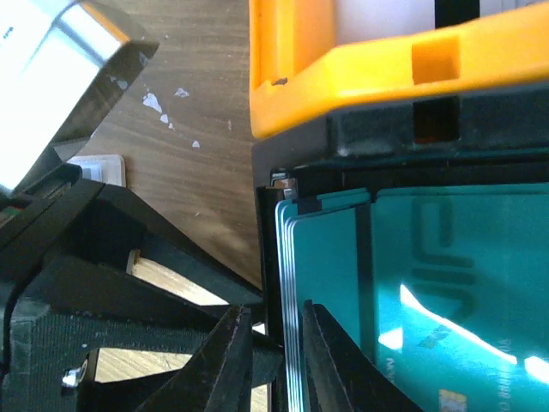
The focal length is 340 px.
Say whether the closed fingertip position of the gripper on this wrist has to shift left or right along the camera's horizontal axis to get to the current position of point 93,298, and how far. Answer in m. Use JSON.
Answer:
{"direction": "left", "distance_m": 0.045}

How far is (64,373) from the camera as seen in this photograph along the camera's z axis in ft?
0.266

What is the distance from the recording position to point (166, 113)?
0.170 metres

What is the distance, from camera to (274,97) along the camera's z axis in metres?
0.089

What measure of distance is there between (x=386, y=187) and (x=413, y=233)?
0.059 ft

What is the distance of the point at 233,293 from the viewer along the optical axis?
13.3cm

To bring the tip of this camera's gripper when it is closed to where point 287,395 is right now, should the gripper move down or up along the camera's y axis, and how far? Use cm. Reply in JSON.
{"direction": "down", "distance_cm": 2.5}

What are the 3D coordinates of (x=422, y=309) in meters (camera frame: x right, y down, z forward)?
(0.050, 0.035, 0.113)

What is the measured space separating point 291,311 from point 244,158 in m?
0.082

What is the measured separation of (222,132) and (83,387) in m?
0.112

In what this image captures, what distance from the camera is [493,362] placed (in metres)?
0.105

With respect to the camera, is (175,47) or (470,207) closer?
(470,207)

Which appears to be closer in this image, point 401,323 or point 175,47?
point 401,323

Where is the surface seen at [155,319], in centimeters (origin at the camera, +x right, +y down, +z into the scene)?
(-3.1, 2.9, 8.8)

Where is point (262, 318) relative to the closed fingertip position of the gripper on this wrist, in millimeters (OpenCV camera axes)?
(-6, 13, 44)

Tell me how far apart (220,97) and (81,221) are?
0.084 m

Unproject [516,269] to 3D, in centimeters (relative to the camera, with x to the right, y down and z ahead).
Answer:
(7.3, 1.9, 10.0)

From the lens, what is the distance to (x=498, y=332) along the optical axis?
104mm

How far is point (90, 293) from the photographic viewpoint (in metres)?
0.081

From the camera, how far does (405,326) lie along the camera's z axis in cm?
11.6

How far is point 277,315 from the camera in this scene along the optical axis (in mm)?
109

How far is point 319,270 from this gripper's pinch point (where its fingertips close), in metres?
0.019

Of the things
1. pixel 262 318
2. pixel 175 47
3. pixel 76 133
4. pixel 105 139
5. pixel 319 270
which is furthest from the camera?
pixel 105 139

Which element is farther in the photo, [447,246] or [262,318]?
[262,318]

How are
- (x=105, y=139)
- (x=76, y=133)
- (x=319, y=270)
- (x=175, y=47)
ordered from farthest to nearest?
(x=105, y=139)
(x=175, y=47)
(x=319, y=270)
(x=76, y=133)

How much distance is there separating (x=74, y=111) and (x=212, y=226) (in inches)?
4.17

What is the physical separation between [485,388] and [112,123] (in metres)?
0.205
